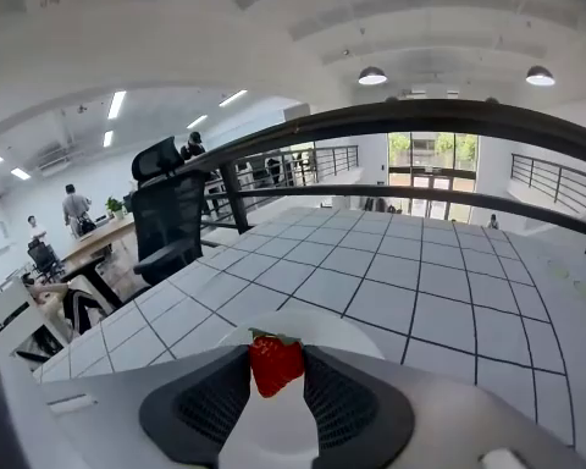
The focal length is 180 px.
Is the surface at (131, 138) farther from the camera than the plate seen at (357, 331)? Answer: yep
How far off is the surface at (369, 265) from whoever took this picture? Tell me briefly. Answer: I'd say 248 mm.
For this photo, is the surface at (421, 282) or the strawberry seen at (274, 358) closer to the camera? Tell me briefly. Answer: Closer: the strawberry seen at (274, 358)
Estimate the distance that separates the plate seen at (357, 331) and the strawberry seen at (274, 358). Tell me briefly. Answer: Around 89 mm, point to point.
